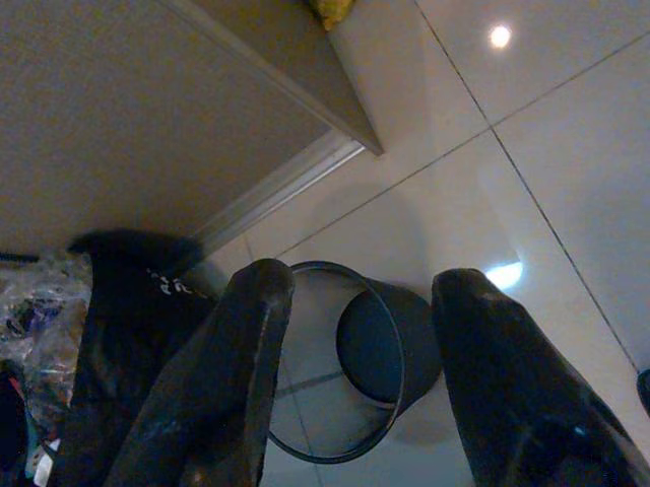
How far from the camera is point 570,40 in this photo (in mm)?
615

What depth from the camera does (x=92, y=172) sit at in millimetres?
643

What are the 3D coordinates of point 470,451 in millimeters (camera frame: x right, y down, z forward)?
(28, 40, 80)

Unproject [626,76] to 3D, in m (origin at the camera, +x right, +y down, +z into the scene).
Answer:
(0.417, -0.235, 0.576)

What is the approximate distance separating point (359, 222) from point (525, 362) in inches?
27.87

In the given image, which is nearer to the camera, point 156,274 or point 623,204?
point 623,204

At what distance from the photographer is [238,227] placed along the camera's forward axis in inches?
37.04

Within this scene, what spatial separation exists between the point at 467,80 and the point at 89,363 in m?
0.757

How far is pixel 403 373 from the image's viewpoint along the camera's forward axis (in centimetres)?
46.8

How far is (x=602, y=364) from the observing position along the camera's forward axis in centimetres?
54.9

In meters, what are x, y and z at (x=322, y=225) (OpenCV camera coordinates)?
(-0.009, -0.036, 0.813)

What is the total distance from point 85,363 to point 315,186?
19.67 inches

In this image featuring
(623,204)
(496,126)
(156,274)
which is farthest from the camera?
(156,274)

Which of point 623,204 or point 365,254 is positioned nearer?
point 623,204

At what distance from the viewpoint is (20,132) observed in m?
0.519

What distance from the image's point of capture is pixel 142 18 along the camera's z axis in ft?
1.406

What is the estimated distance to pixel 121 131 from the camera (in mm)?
568

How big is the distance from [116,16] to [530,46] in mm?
581

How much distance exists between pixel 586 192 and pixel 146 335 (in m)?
0.721

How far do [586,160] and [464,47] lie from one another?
0.275 meters

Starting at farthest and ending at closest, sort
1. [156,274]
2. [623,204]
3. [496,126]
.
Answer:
[156,274], [496,126], [623,204]

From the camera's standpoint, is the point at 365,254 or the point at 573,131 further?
the point at 365,254

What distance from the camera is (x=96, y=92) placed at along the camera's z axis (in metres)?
0.496
